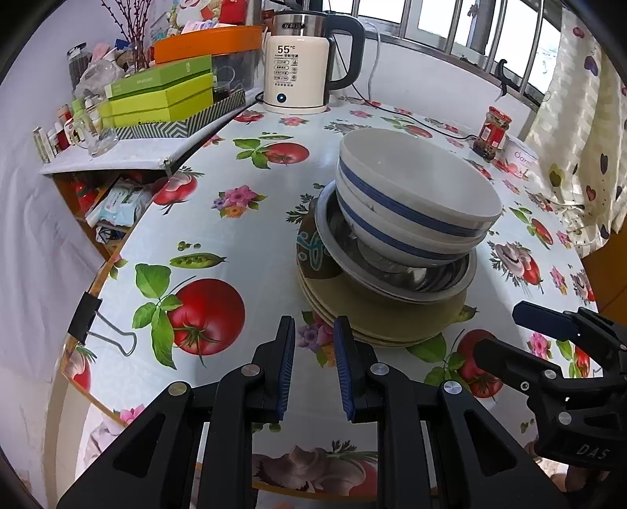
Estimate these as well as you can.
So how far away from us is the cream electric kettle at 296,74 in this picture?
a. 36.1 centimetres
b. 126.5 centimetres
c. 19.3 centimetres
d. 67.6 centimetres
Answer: a
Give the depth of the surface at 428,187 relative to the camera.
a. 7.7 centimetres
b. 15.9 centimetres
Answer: b
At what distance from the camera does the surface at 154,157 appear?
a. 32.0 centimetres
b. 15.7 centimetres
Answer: a
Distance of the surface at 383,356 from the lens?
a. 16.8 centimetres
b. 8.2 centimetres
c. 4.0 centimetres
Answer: a
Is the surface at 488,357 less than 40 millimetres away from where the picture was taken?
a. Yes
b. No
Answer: b
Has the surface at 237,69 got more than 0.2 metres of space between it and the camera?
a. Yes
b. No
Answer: a
